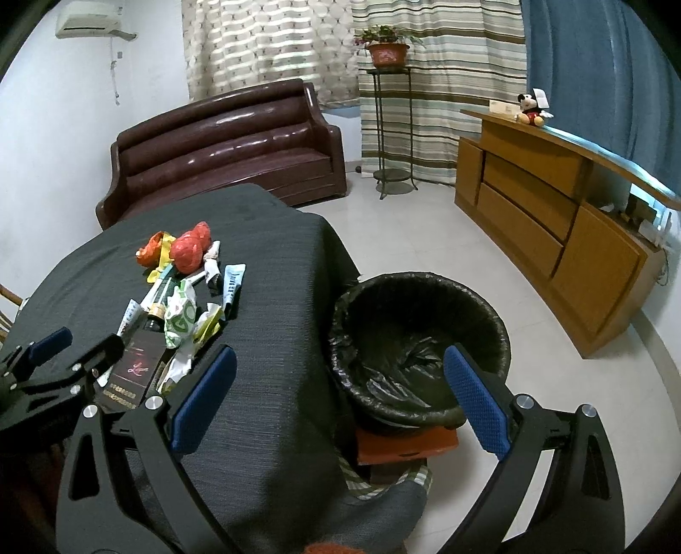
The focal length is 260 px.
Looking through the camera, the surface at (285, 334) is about 20 centimeters away.
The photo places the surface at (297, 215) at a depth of 37 centimeters.
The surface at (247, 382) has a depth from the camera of 17 centimeters.
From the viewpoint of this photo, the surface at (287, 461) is 13 centimeters away.
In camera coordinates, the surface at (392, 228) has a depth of 149 centimeters.
